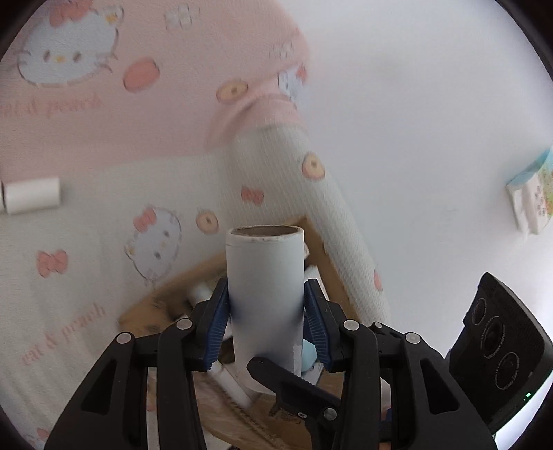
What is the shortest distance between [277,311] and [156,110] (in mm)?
425

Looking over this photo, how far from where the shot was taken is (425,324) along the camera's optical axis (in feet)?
1.445

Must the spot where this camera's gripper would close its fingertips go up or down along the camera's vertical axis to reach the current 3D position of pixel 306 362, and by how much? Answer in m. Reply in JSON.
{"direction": "down", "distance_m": 0.172}

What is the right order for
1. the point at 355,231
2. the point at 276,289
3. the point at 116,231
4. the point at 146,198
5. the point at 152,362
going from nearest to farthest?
1. the point at 152,362
2. the point at 276,289
3. the point at 116,231
4. the point at 146,198
5. the point at 355,231

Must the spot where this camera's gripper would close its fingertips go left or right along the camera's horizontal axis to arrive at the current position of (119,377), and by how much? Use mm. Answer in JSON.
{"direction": "left", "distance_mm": 50}

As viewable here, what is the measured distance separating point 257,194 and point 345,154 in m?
0.236

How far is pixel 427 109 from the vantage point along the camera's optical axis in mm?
360

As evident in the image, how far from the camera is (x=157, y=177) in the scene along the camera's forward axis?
0.377 metres

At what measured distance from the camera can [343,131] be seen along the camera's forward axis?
462 millimetres

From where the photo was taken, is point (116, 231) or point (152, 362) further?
point (116, 231)

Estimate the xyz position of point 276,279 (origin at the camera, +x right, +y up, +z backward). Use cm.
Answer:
(0.2, -2.3, -9.6)

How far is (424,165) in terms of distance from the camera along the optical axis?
400mm

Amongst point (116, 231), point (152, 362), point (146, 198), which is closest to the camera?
point (152, 362)

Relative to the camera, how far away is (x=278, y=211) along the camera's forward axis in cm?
43.1

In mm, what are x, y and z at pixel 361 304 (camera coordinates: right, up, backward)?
(174, -146, -374)

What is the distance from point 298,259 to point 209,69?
42.5 cm

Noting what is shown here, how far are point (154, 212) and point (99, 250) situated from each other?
13.2 centimetres

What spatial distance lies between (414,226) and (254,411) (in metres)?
0.516

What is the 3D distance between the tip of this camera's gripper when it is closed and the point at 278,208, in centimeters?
31.1

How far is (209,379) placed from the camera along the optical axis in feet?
0.812

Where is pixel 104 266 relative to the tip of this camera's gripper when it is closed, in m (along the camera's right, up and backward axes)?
(-0.248, -0.019, -0.108)

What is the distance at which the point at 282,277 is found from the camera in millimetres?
97

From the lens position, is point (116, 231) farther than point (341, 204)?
No

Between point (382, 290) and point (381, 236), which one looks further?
point (381, 236)

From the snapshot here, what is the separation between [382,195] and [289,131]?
26.4cm

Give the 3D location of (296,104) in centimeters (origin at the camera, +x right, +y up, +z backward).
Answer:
(5.9, 32.2, -47.5)

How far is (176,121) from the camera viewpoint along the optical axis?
14.79 inches
